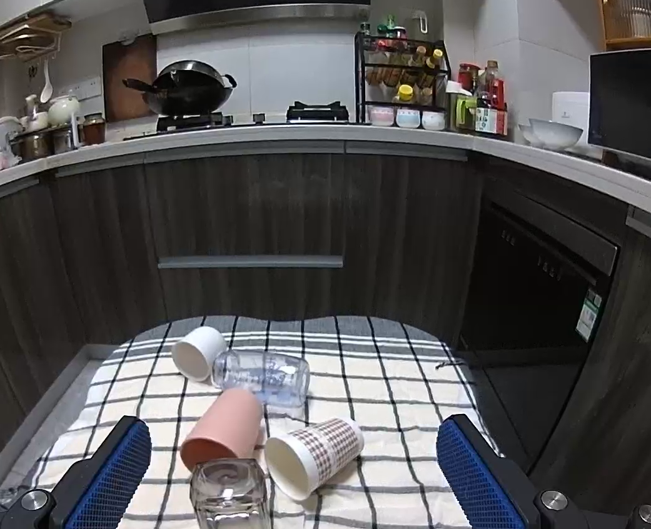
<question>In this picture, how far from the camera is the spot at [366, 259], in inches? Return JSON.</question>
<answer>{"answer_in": 46.6}</answer>
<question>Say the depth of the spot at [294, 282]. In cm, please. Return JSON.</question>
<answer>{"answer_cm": 121.0}</answer>
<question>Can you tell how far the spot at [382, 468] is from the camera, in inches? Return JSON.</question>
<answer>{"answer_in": 15.6}</answer>
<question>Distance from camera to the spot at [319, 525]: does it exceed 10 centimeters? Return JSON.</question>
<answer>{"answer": true}</answer>
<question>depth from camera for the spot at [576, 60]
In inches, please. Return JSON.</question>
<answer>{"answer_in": 38.7}</answer>
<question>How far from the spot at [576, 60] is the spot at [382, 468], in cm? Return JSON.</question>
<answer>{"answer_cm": 137.3}</answer>
